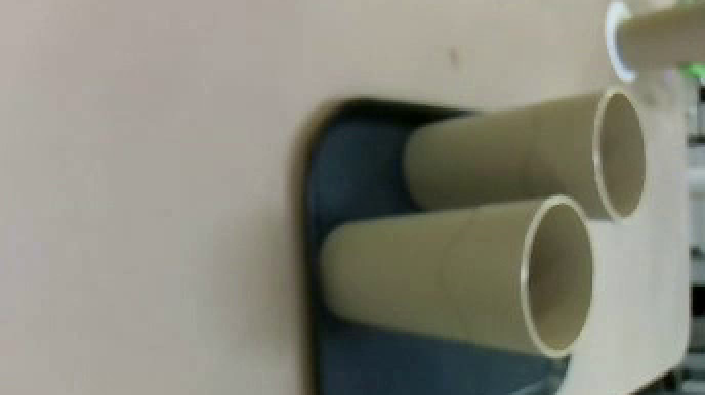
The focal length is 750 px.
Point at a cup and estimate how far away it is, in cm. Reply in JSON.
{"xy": [484, 275], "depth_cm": 37.9}
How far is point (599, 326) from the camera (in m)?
0.81
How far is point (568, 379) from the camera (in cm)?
75.3
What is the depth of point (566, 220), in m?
0.42
